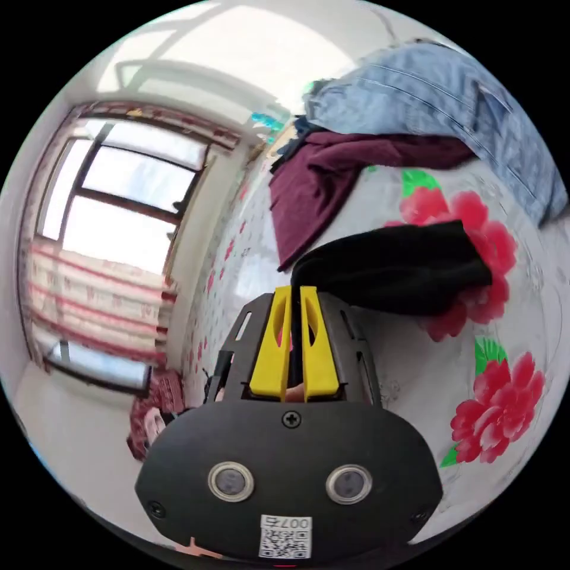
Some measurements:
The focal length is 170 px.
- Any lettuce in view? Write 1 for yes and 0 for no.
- 0
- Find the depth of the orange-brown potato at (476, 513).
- The camera can't see the orange-brown potato from here.
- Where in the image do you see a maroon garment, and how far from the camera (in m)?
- (321, 179), 0.33 meters
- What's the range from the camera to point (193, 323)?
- Close to 1.50 meters.
